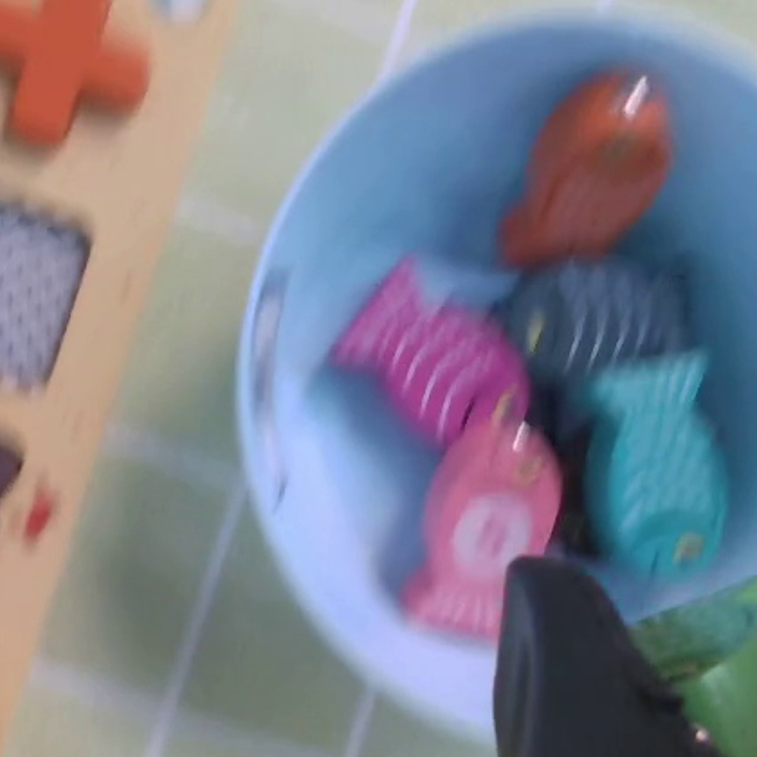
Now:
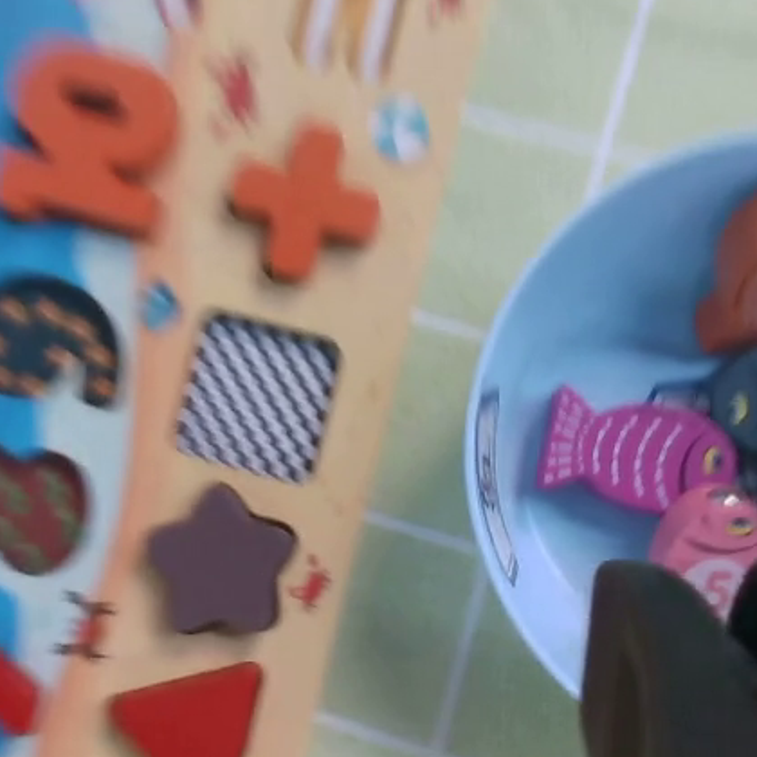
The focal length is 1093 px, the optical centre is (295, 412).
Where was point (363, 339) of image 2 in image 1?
[119, 224]
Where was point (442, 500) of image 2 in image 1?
[201, 421]
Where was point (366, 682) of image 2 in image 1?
[97, 629]
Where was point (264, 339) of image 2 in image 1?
[1, 213]
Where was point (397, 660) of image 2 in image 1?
[135, 605]
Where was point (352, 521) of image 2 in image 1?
[93, 441]
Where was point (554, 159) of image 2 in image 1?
[354, 35]
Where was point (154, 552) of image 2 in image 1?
out of view
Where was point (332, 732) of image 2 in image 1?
[52, 687]
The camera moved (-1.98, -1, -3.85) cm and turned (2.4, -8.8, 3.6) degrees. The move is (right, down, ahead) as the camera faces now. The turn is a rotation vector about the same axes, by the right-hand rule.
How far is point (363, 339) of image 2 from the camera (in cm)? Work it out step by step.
Same point in image 1: (119, 224)
Lens distortion: small
With the camera's turn undone = (119, 224) rotated by (-2.4, 8.8, -3.6) degrees = (279, 279)
Parallax in x = 279 - 363 = -84 px
Pixels from centre = 279 - 295 = -16 px
Depth = (focal length * move right - pixels from centre * move ahead) / parallax = (1093 * (-1.98) - (-16) * (-3.85)) / (-84) = (-2164.14 - 61.6) / (-84) = -2225.74 / (-84) = 26.5 cm
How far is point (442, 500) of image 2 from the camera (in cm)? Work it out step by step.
Same point in image 1: (201, 421)
Lens distortion: small
With the camera's turn undone = (201, 421) rotated by (-2.4, 8.8, -3.6) degrees = (371, 467)
Parallax in x = 371 - 442 = -71 px
Pixels from centre = 371 - 295 = 76 px
Depth = (focal length * move right - pixels from centre * move ahead) / parallax = (1093 * (-1.98) - 76 * (-3.85)) / (-71) = (-2164.14 - (-292.6)) / (-71) = -1871.54 / (-71) = 26.4 cm
